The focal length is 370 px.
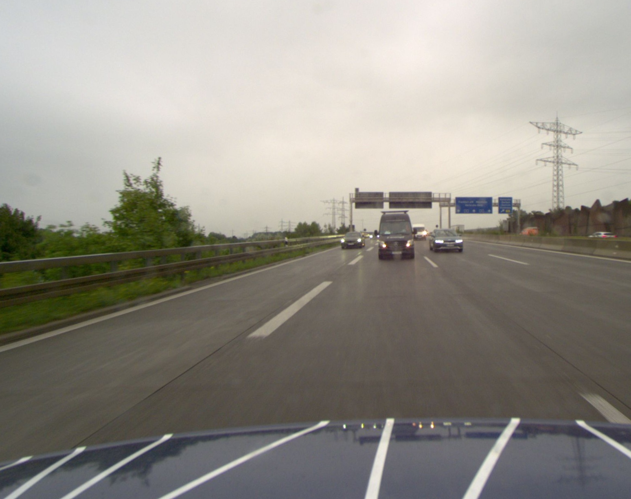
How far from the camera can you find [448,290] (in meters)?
9.59

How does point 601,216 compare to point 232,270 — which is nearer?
point 232,270

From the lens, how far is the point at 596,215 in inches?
1952

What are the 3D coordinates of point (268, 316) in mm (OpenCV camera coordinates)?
(-847, 1349, 7965)

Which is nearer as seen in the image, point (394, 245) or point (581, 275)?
point (581, 275)

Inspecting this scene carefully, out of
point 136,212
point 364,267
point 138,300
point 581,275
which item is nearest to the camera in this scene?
point 138,300

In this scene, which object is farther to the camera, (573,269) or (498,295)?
(573,269)

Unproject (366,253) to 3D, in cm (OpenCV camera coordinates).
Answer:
(371, 29, 2557)

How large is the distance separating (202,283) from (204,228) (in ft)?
31.1

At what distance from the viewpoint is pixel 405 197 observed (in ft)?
244

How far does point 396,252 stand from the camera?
20.8 meters

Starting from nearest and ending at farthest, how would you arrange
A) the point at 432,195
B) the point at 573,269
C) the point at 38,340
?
the point at 38,340
the point at 573,269
the point at 432,195

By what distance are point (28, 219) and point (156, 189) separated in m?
37.5

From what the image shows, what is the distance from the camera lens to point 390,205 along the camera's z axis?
76290mm

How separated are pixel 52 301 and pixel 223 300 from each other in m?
3.30

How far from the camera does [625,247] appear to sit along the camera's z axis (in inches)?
555

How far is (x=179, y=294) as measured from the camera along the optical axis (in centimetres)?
1120

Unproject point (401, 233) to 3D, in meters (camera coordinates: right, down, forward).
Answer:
(5.51, -1.03, 22.69)

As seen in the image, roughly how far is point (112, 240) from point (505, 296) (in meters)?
20.4

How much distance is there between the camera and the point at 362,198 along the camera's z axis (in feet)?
252

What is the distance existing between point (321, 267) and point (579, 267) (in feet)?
35.9

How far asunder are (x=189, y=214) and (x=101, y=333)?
16323 millimetres

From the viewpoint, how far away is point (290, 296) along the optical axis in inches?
395
